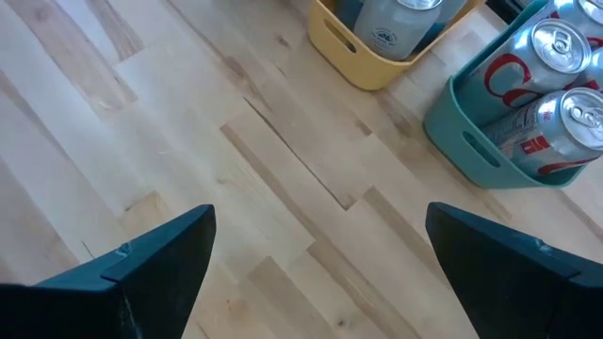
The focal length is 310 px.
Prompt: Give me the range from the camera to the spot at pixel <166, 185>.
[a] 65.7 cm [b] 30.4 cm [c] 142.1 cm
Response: [b]

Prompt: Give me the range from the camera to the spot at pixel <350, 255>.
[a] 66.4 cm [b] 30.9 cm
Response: [b]

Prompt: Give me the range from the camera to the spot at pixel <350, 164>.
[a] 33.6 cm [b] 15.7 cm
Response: [a]

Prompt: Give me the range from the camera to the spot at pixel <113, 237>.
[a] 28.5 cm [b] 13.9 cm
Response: [a]

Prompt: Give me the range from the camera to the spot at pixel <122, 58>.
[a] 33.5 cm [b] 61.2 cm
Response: [a]

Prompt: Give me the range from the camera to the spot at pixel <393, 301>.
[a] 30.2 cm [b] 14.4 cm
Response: [a]

